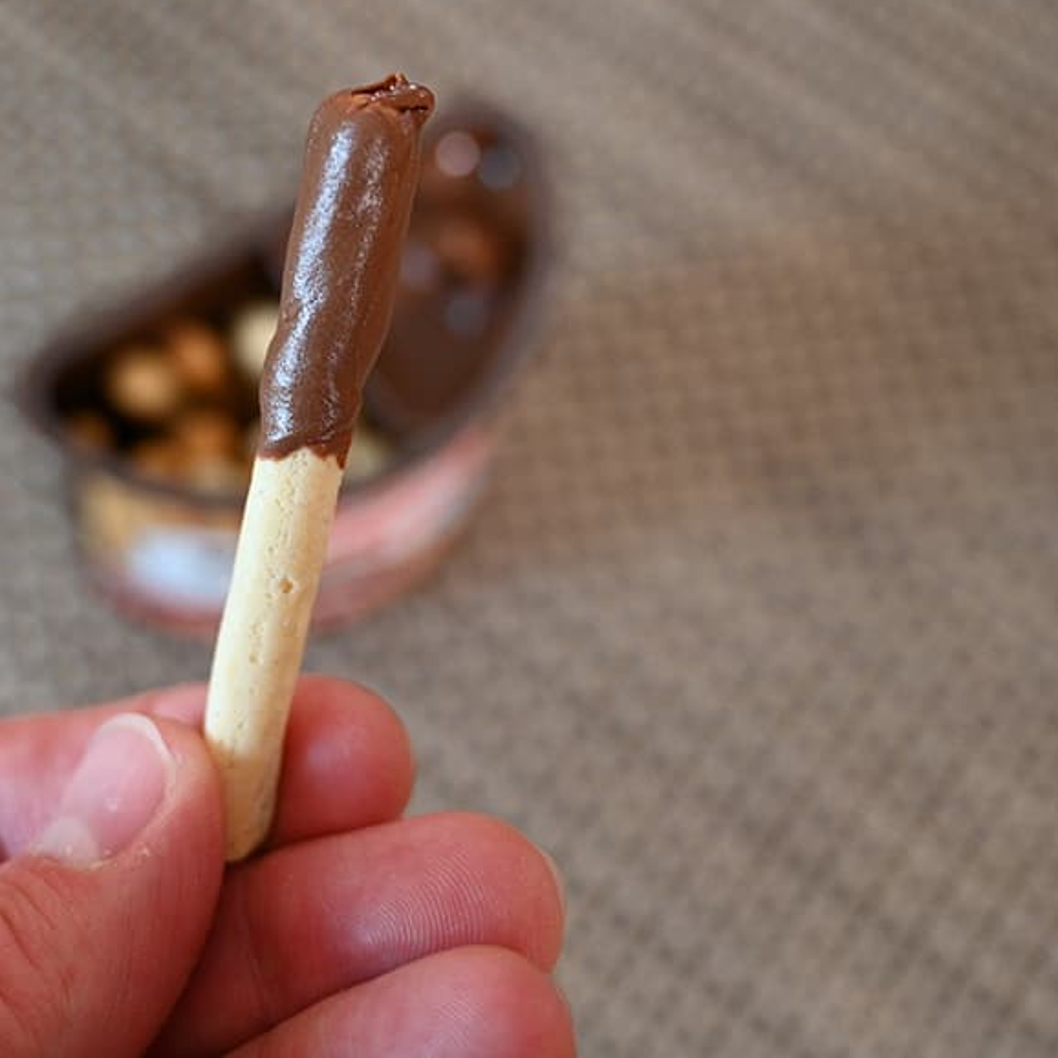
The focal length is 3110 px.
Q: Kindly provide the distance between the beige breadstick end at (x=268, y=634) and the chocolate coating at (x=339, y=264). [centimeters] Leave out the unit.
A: 4.3
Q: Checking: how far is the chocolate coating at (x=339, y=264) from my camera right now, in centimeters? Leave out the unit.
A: 26.8
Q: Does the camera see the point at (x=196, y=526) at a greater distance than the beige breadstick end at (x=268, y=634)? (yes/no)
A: yes
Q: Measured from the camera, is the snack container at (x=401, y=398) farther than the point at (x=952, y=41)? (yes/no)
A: no
